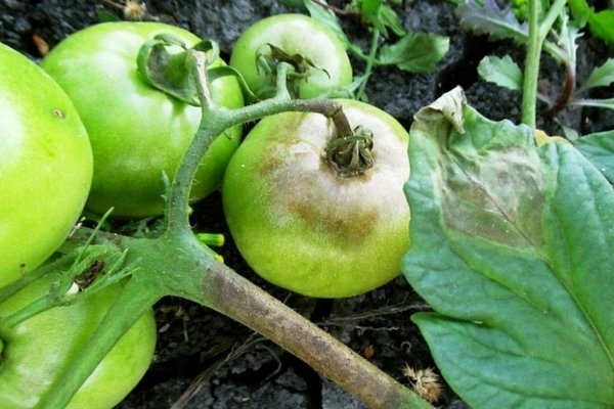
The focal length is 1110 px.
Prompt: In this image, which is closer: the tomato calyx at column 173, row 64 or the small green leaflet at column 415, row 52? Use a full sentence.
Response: Looking at the tomato calyx at column 173, row 64 and the small green leaflet at column 415, row 52, the camera sits closer to the tomato calyx.

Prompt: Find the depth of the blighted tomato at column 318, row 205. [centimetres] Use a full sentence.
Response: The photo places the blighted tomato at column 318, row 205 at a depth of 36.2 centimeters.

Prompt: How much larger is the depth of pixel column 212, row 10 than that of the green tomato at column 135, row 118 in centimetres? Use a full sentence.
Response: The depth gap between the green tomato at column 135, row 118 and the farther pixel column 212, row 10 is 7.8 centimeters.

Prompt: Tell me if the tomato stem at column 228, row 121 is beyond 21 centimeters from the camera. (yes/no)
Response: yes

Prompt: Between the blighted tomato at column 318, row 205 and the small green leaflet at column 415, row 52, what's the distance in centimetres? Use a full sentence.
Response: The blighted tomato at column 318, row 205 and the small green leaflet at column 415, row 52 sit about 10.7 centimeters from each other.

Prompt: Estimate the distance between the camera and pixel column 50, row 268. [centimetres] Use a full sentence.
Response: Along the camera's viewing axis, pixel column 50, row 268 is 35.2 centimeters out.

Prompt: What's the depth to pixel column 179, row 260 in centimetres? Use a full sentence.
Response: From the lens, pixel column 179, row 260 is about 34.5 centimeters away.

